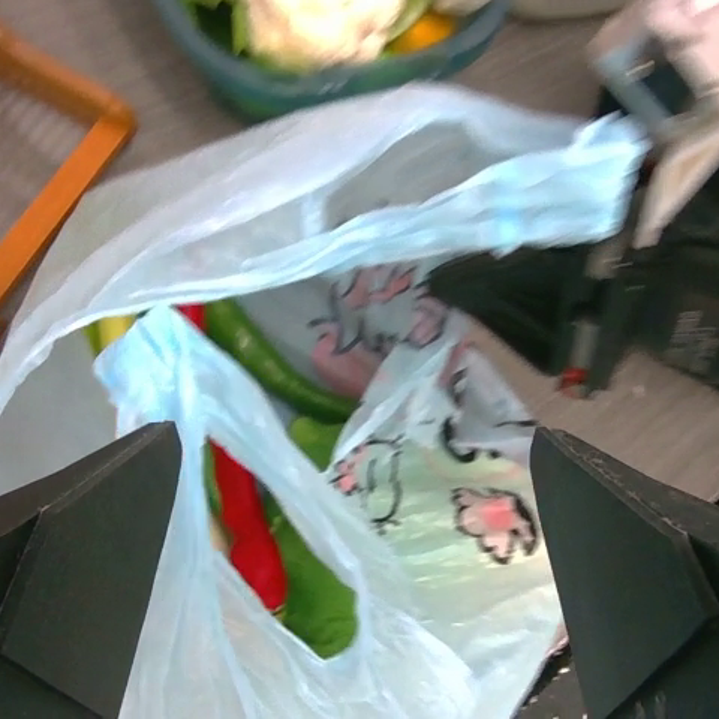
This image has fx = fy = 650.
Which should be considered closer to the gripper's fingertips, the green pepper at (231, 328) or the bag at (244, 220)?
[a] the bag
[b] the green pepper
a
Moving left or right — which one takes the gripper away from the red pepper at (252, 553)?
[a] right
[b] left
a
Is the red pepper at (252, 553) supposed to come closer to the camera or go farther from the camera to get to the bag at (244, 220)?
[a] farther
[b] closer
b
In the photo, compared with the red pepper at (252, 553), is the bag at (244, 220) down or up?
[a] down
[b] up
b
